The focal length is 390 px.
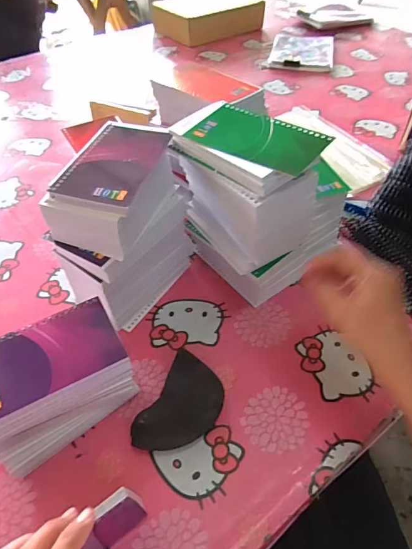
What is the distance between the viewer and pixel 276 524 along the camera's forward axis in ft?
1.081

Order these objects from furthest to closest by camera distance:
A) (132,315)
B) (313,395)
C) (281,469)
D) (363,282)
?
(132,315)
(313,395)
(281,469)
(363,282)

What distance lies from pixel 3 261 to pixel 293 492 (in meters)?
0.459

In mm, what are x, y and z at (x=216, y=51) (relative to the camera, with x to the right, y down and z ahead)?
(27, -616, 1074)

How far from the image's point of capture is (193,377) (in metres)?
0.396

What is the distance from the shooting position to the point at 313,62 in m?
0.966

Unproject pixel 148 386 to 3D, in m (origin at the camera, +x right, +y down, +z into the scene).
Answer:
(-0.061, 0.120, 0.413)

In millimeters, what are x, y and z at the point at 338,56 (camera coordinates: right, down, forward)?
(343, -567, 1015)

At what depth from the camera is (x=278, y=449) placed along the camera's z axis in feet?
1.218

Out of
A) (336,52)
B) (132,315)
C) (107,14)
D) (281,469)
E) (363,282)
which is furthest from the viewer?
(107,14)

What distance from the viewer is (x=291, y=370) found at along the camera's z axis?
1.396 ft

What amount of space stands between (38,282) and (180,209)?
21.9 centimetres

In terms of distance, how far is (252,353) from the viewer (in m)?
0.439

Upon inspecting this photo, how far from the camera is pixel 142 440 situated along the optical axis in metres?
0.360

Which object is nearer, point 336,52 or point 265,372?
point 265,372

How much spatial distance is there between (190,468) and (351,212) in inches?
16.30

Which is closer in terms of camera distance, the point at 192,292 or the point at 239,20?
the point at 192,292

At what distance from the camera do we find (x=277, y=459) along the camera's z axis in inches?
14.39

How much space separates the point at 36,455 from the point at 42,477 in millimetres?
20

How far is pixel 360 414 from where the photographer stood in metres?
0.392

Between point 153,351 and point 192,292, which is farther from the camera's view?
point 192,292

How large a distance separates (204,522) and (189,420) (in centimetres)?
8.3

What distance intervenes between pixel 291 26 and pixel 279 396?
3.852ft
